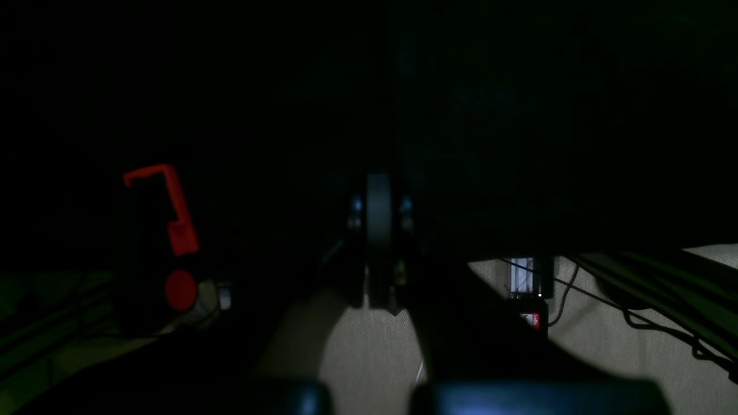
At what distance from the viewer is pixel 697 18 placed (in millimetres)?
155

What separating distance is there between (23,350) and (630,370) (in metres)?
1.427

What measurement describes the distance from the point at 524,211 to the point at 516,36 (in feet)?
0.305

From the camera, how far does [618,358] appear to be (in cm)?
97.0

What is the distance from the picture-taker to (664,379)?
959 mm

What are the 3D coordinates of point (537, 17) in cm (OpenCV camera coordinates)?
(8.4, -10.0, 16.0)

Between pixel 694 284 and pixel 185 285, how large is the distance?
49.7cm

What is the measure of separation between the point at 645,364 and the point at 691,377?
0.472ft

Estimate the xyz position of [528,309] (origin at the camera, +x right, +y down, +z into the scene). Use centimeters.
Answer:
(44.3, 28.4, 89.6)

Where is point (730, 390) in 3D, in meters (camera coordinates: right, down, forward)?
(1.108, 0.558, 0.939)

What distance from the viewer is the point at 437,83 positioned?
0.169 metres

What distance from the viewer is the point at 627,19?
0.157 meters

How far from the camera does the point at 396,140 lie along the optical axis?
17.6cm

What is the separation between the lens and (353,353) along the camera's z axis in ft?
3.565

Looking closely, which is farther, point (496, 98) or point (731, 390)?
point (731, 390)

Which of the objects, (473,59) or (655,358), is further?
(655,358)

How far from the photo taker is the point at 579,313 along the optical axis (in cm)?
97.1

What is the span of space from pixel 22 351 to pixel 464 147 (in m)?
0.611

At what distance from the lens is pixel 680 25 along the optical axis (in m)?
0.156

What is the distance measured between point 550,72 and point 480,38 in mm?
41

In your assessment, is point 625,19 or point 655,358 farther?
point 655,358
